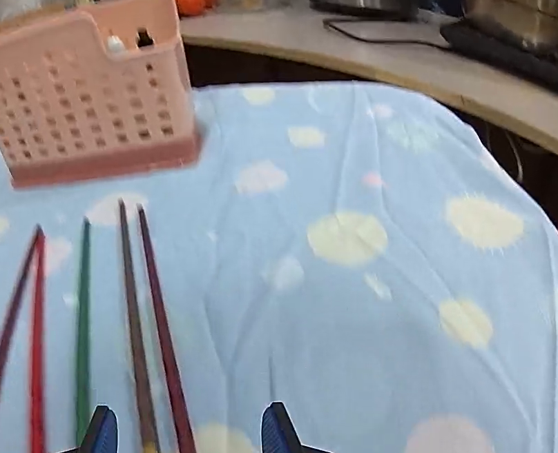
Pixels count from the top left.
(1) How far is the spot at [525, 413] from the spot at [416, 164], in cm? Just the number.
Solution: 22.1
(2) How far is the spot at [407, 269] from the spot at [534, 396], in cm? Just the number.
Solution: 10.5
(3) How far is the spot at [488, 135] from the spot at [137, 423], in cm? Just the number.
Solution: 48.4
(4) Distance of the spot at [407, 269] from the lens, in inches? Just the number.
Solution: 9.8
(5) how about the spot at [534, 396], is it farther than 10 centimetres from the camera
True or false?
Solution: true
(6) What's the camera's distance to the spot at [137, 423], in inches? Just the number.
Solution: 6.9
